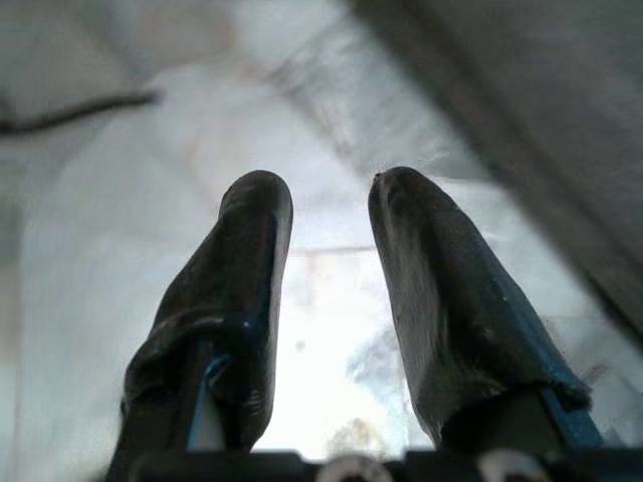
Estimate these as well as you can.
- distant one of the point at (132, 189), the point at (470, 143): the point at (470, 143)
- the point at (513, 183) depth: 101 centimeters
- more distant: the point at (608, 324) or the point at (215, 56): the point at (608, 324)
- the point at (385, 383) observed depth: 83 centimeters
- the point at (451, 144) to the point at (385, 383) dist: 58 centimeters
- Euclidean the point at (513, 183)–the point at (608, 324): 43 centimeters
